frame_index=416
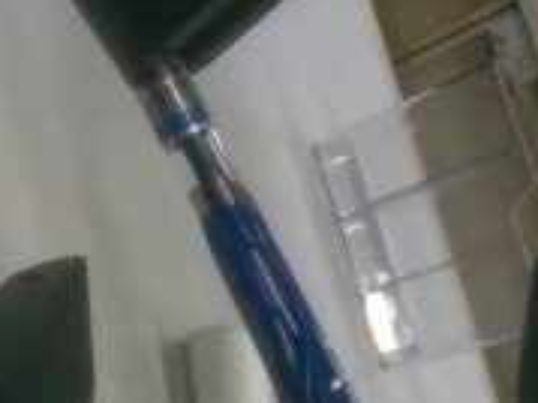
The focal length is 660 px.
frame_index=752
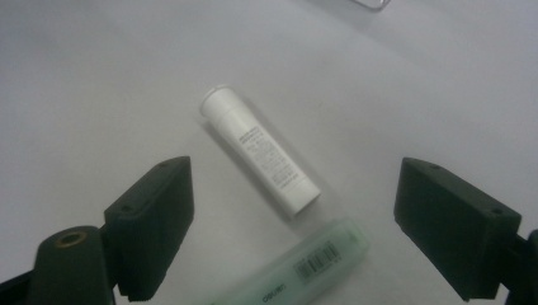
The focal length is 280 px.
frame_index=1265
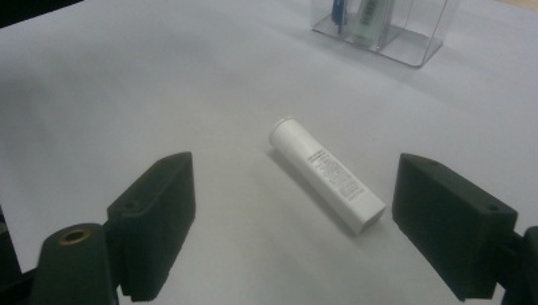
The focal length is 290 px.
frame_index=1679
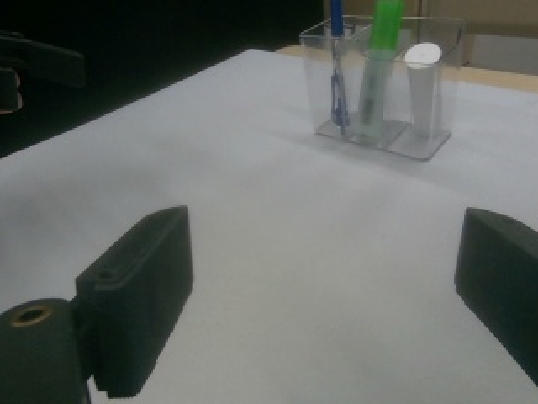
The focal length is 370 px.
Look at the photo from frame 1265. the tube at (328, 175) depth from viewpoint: 0.178 m
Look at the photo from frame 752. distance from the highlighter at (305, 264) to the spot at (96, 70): 0.205 m
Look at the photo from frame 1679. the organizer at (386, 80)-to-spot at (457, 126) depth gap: 0.054 m
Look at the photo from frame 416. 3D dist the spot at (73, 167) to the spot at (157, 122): 0.084 m
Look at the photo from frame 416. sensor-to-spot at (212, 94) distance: 0.288 m
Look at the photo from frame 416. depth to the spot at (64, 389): 0.080 m
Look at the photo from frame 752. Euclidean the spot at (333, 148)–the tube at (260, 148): 0.051 m
